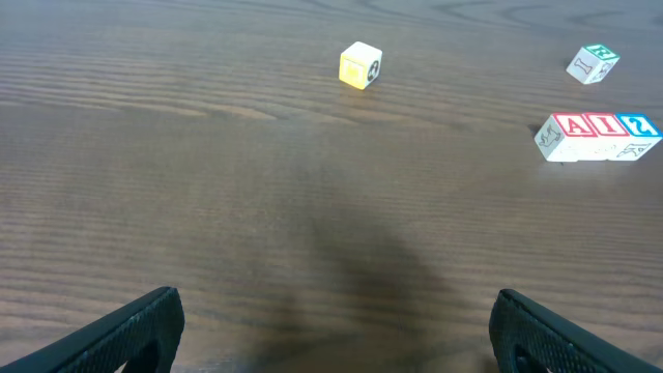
Prompt: So how far away from us is the spot at pixel <611, 227> in this picture? Answer in cm. Format: JSON
Response: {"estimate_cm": 25.8}

Prompt: So how far away from us is the spot at pixel <249, 267> in this picture? Answer in cm. Format: JSON
Response: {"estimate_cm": 21.6}

Prompt: So how far away from us is the spot at pixel <167, 61> in this picture? Answer in cm. Format: JSON
Response: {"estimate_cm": 34.3}

